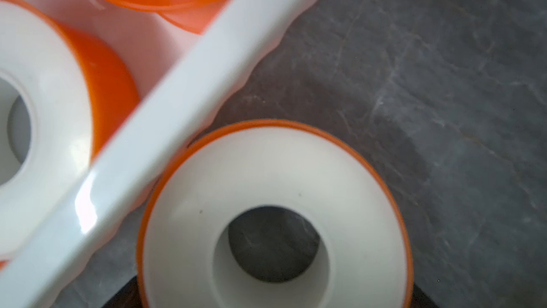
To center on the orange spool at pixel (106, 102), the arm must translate left.
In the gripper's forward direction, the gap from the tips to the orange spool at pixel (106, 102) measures 0.4 inches.
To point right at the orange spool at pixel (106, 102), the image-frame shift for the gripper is up.
